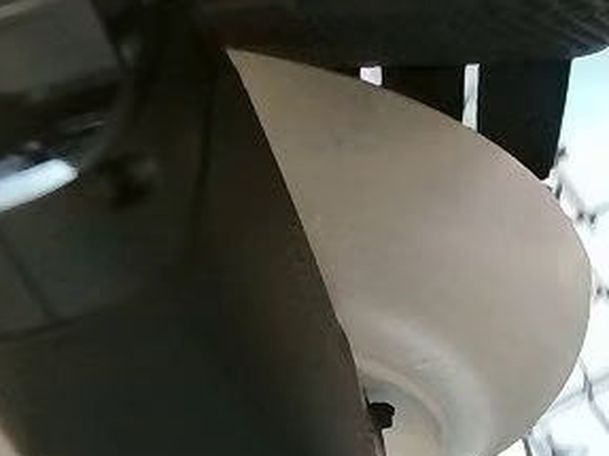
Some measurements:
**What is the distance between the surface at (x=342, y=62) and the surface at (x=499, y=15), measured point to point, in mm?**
22 millimeters.

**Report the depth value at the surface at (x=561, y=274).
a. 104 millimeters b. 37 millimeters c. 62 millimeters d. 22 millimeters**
a

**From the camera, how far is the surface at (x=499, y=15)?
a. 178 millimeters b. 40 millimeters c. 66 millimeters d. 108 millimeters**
c

